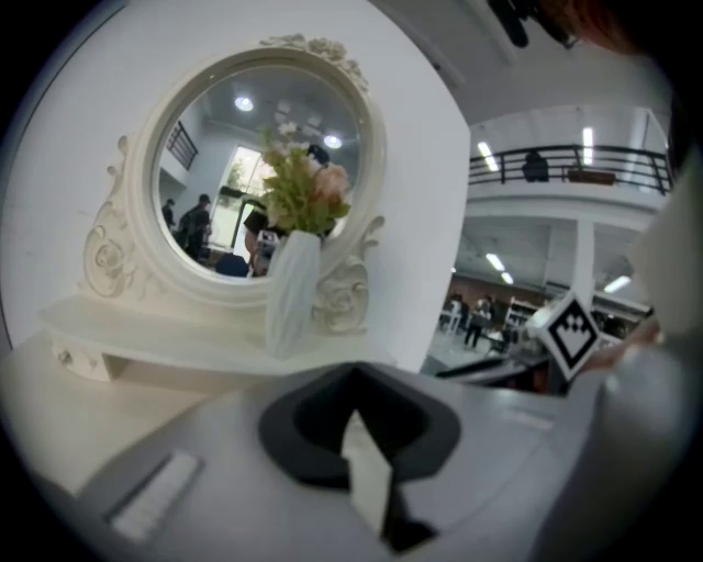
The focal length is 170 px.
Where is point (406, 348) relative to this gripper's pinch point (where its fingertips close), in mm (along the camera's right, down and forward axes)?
(217, 228, 531)

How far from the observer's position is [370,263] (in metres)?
0.459

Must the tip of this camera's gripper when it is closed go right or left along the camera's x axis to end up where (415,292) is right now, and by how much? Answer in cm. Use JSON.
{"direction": "right", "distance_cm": 22.6}

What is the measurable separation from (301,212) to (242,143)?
0.740 feet

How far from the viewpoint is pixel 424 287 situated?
613 millimetres

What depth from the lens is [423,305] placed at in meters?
0.635

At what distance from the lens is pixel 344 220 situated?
352 millimetres

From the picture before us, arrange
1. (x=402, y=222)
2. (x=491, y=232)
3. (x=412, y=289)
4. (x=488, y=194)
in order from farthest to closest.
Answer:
(x=491, y=232)
(x=488, y=194)
(x=412, y=289)
(x=402, y=222)

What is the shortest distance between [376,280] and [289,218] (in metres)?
0.296

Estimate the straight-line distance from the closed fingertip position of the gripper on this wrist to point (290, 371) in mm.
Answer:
181

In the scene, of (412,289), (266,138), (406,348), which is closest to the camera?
(266,138)

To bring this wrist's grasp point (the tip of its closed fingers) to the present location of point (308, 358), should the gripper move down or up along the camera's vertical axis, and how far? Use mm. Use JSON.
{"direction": "down", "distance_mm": 88}

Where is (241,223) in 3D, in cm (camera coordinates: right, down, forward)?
(-21.5, -11.2, 27.4)

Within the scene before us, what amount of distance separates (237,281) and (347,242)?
237 mm

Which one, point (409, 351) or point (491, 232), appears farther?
point (491, 232)

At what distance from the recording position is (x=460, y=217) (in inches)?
26.68

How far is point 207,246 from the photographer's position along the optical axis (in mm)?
255

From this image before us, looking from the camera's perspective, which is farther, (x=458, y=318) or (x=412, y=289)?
(x=458, y=318)

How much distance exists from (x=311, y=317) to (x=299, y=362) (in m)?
0.118

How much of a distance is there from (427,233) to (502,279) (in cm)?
582.9

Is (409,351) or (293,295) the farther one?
(409,351)

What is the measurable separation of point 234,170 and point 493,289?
6.392 metres

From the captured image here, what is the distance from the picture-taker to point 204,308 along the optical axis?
24.4 centimetres

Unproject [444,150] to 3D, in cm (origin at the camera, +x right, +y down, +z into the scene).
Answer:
(38.7, -55.2, 53.9)

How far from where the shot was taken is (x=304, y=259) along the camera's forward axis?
23.4cm

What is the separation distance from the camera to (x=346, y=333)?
415 mm

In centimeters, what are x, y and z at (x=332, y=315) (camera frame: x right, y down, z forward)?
(-4.8, 8.1, 37.9)
